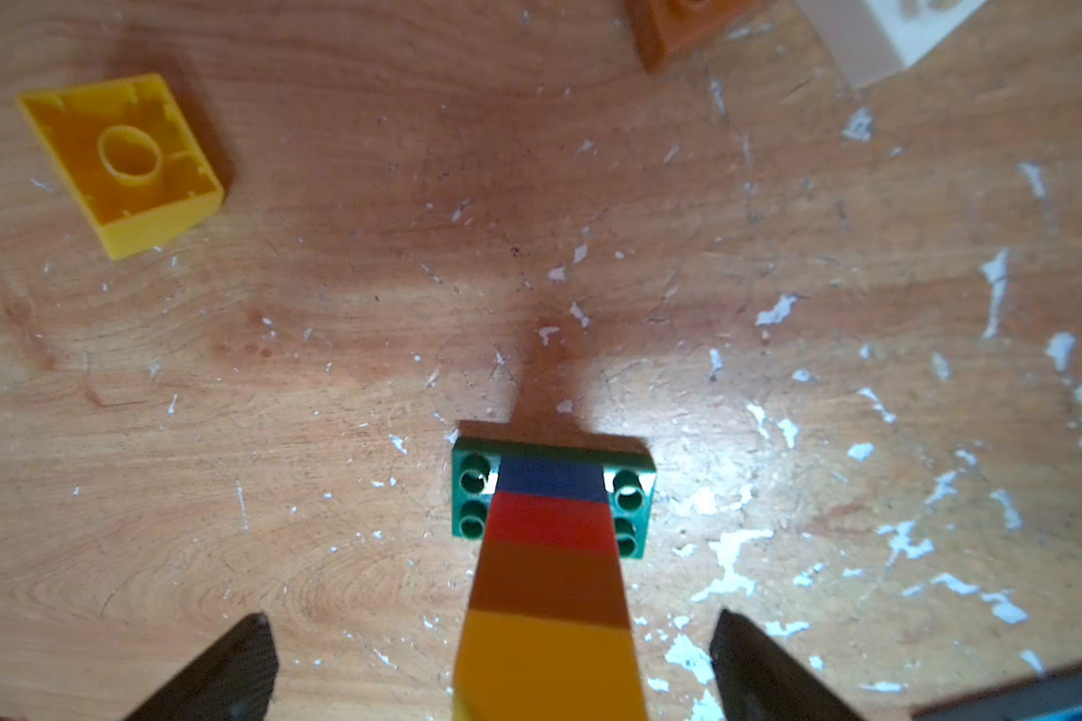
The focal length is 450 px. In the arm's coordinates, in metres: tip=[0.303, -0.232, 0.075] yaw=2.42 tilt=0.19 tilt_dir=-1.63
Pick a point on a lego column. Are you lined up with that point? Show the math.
Lego column: pixel (549, 582)
Going straight down, the gripper lands at: (487, 634)
Error right in the picture ≈ 0.013 m
Error up in the picture ≈ 0.010 m
Picture right, in the arm's axes = (cos(yaw), sin(yaw)) = (cos(2.42), sin(2.42)) = (-0.751, 0.661)
Picture up, in the arm's axes = (-sin(yaw), cos(yaw)) = (-0.661, -0.751)
Move = error right * picture right + error up * picture up = 0.013 * (-0.751, 0.661) + 0.010 * (-0.661, -0.751) = (-0.016, 0.001) m
Goal = tip + move = (0.303, -0.232) + (-0.016, 0.001) = (0.287, -0.231) m
Distance to move = sqrt((-0.016)^2 + 0.001^2) = 0.016 m
Lined up (within 0.02 m)? 0.016 < 0.02, so yes
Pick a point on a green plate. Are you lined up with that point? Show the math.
Green plate: pixel (471, 490)
Going straight down, the gripper lands at: (487, 634)
Error right in the picture ≈ -0.011 m
Error up in the picture ≈ 0.001 m
Picture right, in the arm's axes = (cos(yaw), sin(yaw)) = (cos(2.42), sin(2.42)) = (-0.751, 0.661)
Picture up, in the arm's axes = (-sin(yaw), cos(yaw)) = (-0.661, -0.751)
Move = error right * picture right + error up * picture up = -0.011 * (-0.751, 0.661) + 0.001 * (-0.661, -0.751) = (0.008, -0.008) m
Goal = tip + move = (0.303, -0.232) + (0.008, -0.008) = (0.311, -0.240) m
Distance to move = sqrt(0.008^2 + (-0.008)^2) = 0.011 m
Lined up (within 0.02 m)? 0.011 < 0.02, so yes
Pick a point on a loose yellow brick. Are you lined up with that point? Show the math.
Loose yellow brick: pixel (123, 163)
Going straight down, the gripper lands at: (487, 634)
Error right in the picture ≈ -0.104 m
Error up in the picture ≈ 0.092 m
Picture right, in the arm's axes = (cos(yaw), sin(yaw)) = (cos(2.42), sin(2.42)) = (-0.751, 0.661)
Picture up, in the arm's axes = (-sin(yaw), cos(yaw)) = (-0.661, -0.751)
Move = error right * picture right + error up * picture up = -0.104 * (-0.751, 0.661) + 0.092 * (-0.661, -0.751) = (0.017, -0.138) m
Goal = tip + move = (0.303, -0.232) + (0.017, -0.138) = (0.320, -0.370) m
Distance to move = sqrt(0.017^2 + (-0.138)^2) = 0.139 m
Lined up (within 0.02 m)? 0.139 >= 0.02, so no
